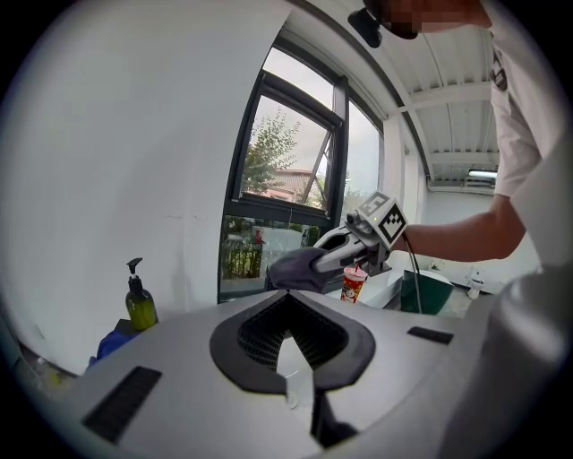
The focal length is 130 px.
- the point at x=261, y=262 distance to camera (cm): 90.6
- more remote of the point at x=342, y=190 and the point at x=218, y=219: point at x=342, y=190
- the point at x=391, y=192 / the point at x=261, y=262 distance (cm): 153.6
